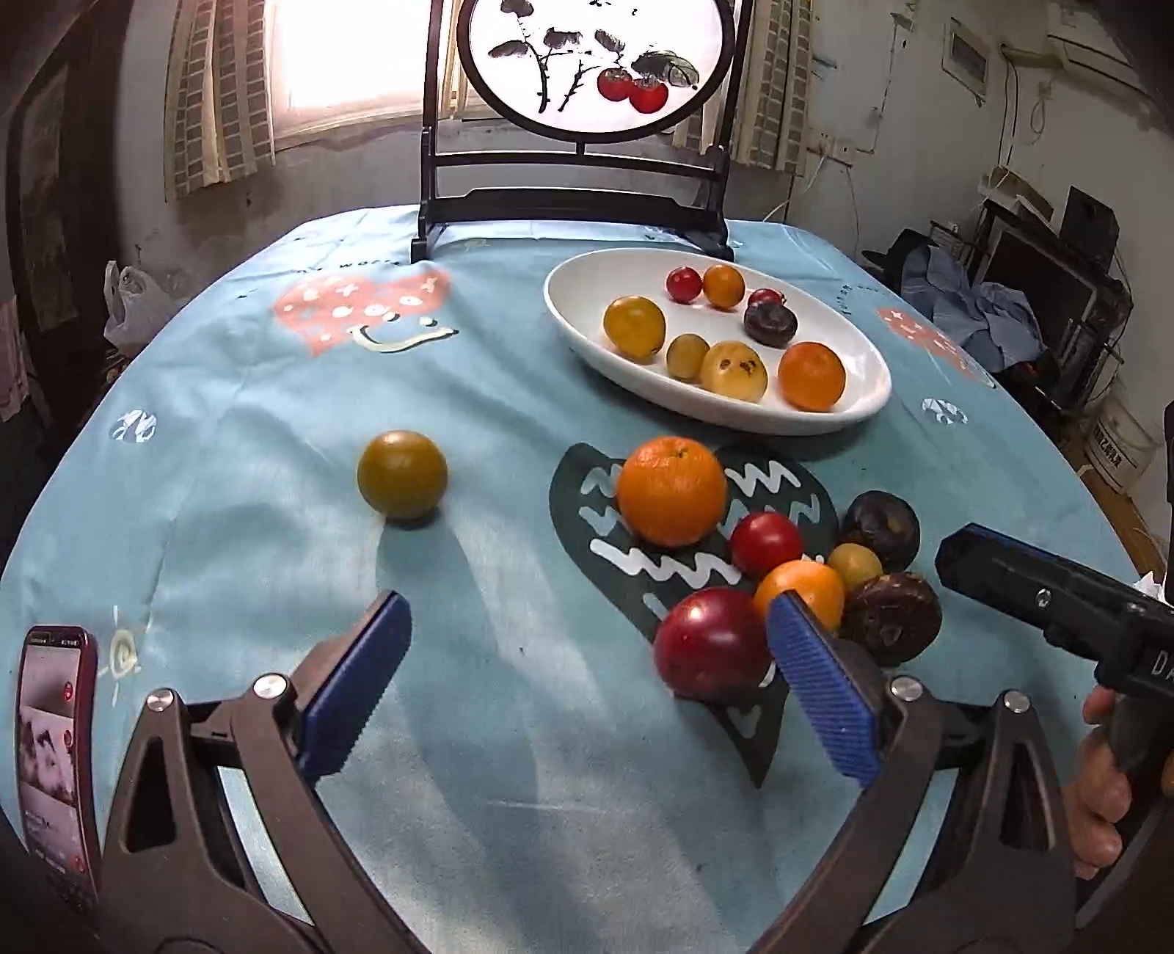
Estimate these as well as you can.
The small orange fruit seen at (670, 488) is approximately 4.5 cm in width.
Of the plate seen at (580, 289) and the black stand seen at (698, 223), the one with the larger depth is the black stand.
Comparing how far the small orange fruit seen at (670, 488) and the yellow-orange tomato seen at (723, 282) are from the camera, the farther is the yellow-orange tomato.
